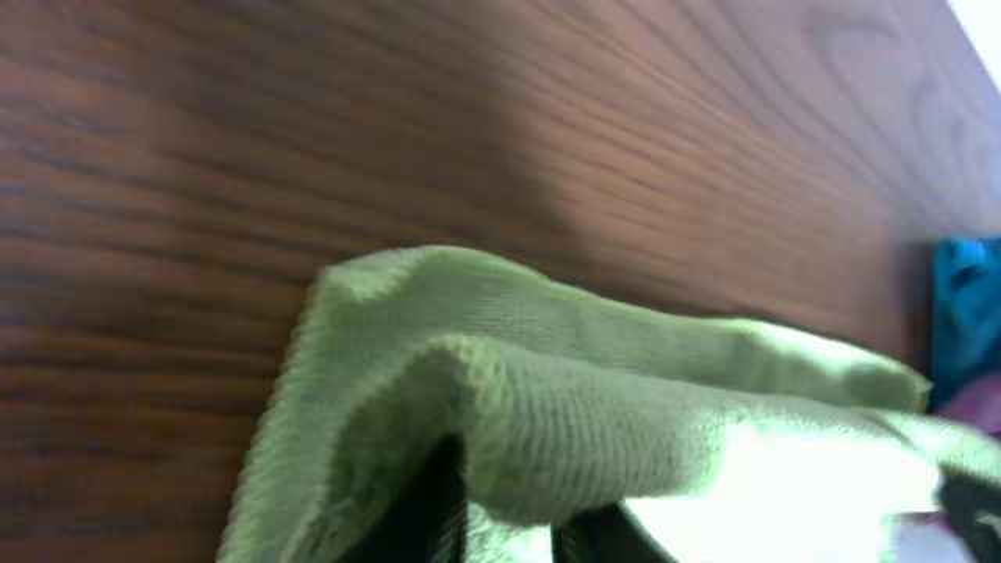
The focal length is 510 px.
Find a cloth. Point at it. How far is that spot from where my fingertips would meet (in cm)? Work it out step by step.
Where the fingertips would meet: pixel (499, 462), depth ≈ 9.5 cm
Cloth: pixel (967, 257), depth ≈ 32.3 cm
Forward = object depth − fingertip depth = 32.3 − 9.5 = 22.8 cm
Right of the fingertips ≈ 29.8 cm
Down from the fingertips ≈ -5.0 cm
Distance = √(forward² + right² + down²) = √(22.8² + 29.8² + (-5.0)²) = 37.9 cm
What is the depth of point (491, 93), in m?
0.12
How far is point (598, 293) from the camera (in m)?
0.14
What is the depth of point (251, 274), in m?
0.09
